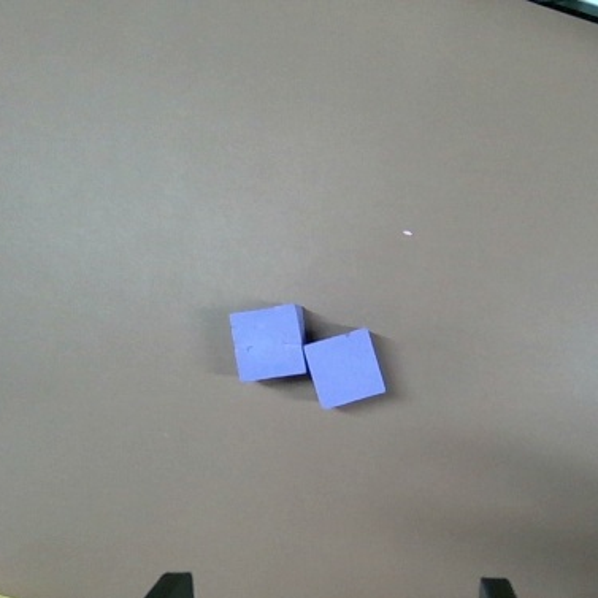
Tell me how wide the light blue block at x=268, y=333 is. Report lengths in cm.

6.0

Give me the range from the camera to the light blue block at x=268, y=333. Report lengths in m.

0.537

